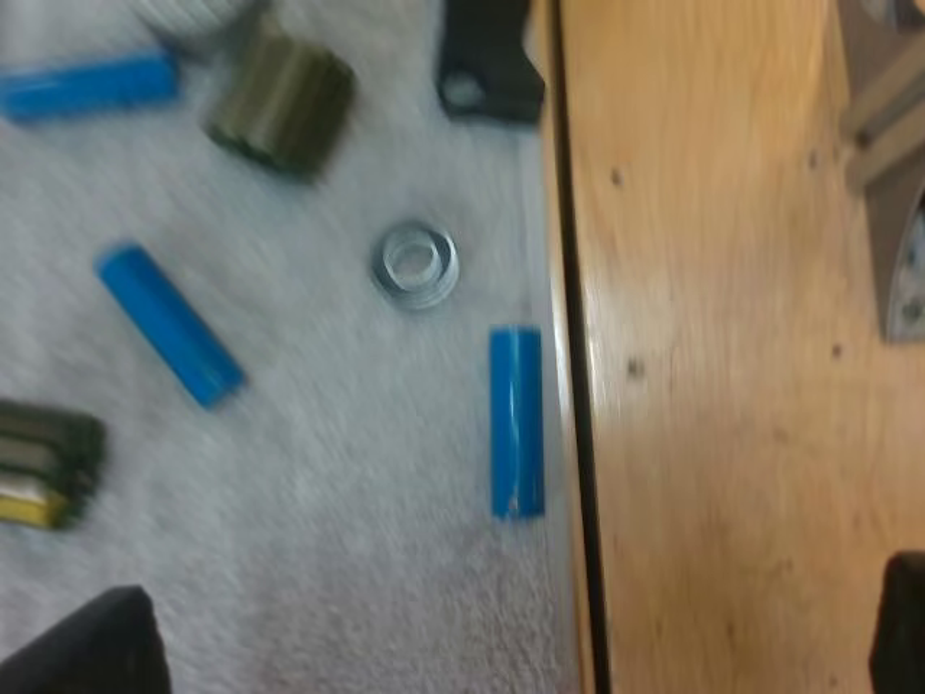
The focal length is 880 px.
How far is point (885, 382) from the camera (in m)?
0.291
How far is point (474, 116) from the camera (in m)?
0.303
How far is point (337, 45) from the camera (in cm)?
30.8
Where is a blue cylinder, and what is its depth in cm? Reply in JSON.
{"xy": [142, 289], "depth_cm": 29.0}
